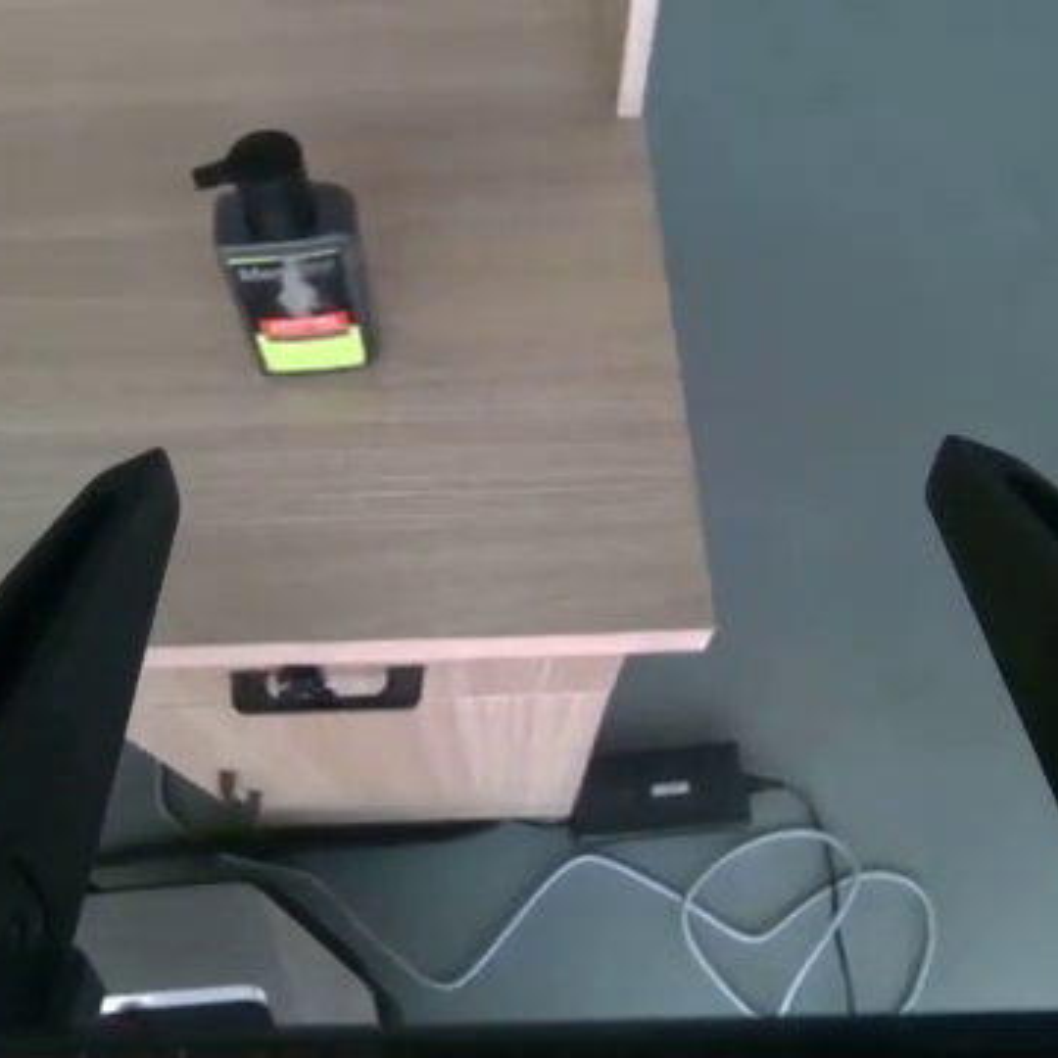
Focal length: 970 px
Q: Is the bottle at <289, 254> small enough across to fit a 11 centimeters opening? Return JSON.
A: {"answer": true}
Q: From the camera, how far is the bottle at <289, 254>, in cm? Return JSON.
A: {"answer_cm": 41.2}
